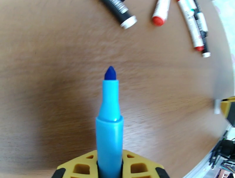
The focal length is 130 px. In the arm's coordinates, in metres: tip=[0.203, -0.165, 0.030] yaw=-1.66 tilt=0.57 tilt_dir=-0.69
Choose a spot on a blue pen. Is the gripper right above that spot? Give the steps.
Blue pen: pixel (109, 125)
Going straight down, the gripper lands at: (104, 141)
Error right in the picture ≈ -0.016 m (measured parallel to the ground, though from here the point appears right of the landing spot)
Error up in the picture ≈ 0.034 m
Picture right, in the arm's axes = (cos(yaw), sin(yaw)) = (cos(-1.66), sin(-1.66)) = (-0.089, -0.996)
Picture up, in the arm's axes = (-sin(yaw), cos(yaw)) = (0.996, -0.089)
Move = error right × picture right + error up × picture up = -0.016 × (-0.089, -0.996) + 0.034 × (0.996, -0.089) = (0.035, 0.013) m
Goal = tip + move = (0.203, -0.165) + (0.035, 0.013) = (0.238, -0.152) m
Distance to move = √(0.035² + 0.013²) = 0.037 m
Lined up (within 0.02 m)? 0.037 ≥ 0.02, so no
